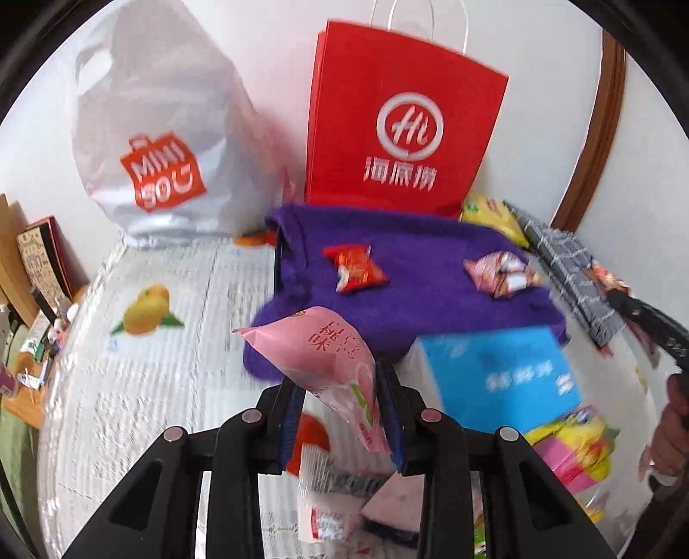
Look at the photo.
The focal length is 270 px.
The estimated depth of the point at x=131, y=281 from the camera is 23.7 cm.
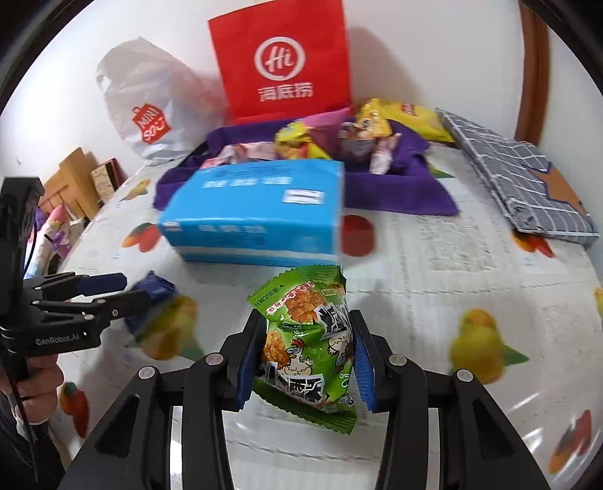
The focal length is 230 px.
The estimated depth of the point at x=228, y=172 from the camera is 19.2 cm.
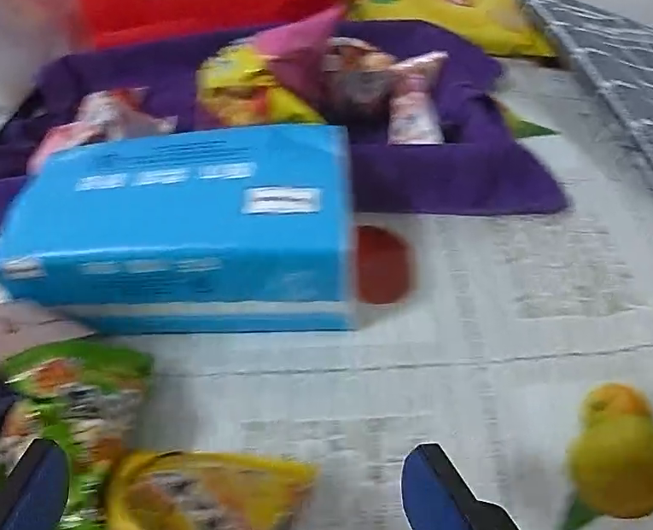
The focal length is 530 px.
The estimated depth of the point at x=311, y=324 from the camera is 22.4 cm.
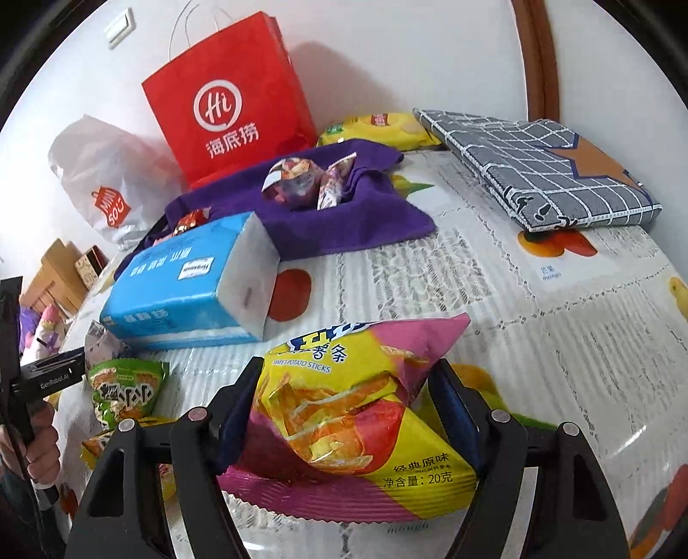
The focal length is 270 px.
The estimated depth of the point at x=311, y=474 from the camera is 7.0 cm.
